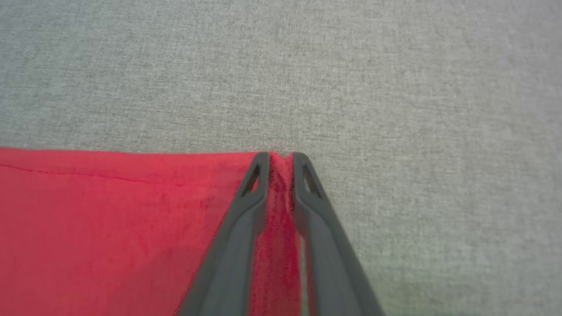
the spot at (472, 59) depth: 122 millimeters.
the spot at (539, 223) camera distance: 104 millimeters.
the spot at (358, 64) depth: 120 millimeters.
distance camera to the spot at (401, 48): 123 millimeters.
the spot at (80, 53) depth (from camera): 121 millimeters.
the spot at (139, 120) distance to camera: 112 millimeters.
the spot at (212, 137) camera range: 110 millimeters.
